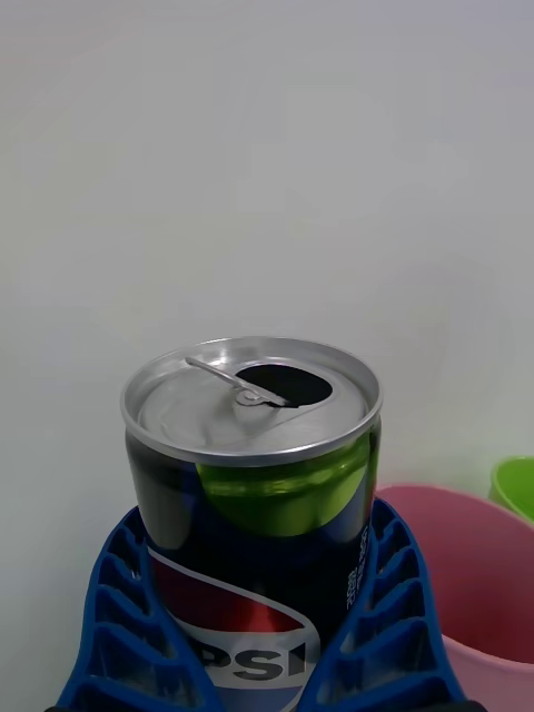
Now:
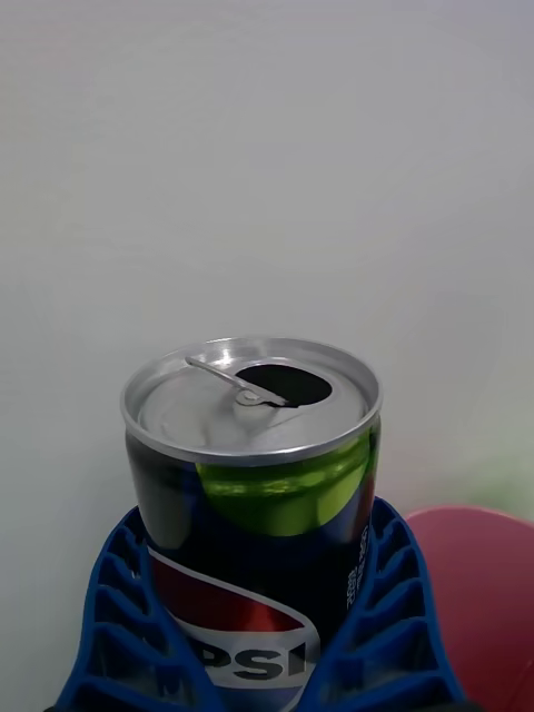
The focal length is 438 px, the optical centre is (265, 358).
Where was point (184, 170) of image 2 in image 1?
[212, 217]
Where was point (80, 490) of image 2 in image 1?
[124, 451]
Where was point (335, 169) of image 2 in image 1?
[316, 218]
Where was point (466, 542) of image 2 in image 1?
[426, 515]
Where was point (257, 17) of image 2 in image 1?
[264, 120]
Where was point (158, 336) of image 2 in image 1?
[188, 333]
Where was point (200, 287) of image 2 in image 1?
[220, 299]
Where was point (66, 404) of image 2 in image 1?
[120, 381]
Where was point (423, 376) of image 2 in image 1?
[387, 376]
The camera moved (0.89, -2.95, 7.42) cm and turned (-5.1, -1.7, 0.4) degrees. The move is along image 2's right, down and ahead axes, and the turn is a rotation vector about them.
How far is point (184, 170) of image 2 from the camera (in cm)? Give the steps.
Match in image 1: (212, 217)
Lens distortion: small
Corrected for the turn = (212, 217) rotated by (5.1, 1.7, -0.4) degrees = (222, 173)
Parallax in x = 222 - 184 = 38 px
Pixels from centre = 222 - 265 = -43 px
Depth = (focal length * move right - pixels from centre * move ahead) / parallax = (438 * 0.89 - (-43) * 7.42) / 38 = (389.82 - (-319.06)) / 38 = 708.88 / 38 = 18.7 cm
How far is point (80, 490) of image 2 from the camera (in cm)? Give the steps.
Match in image 1: (124, 451)
Lens distortion: small
Corrected for the turn = (124, 451) rotated by (5.1, 1.7, -0.4) degrees = (141, 411)
Parallax in y = 411 - 490 = -79 px
Pixels from centre = 411 - 358 = 53 px
Depth = (focal length * move down - pixels from centre * move ahead) / parallax = (438 * (-2.95) - 53 * 7.42) / (-79) = (-1292.1 - 393.26) / (-79) = -1685.36 / (-79) = 21.3 cm
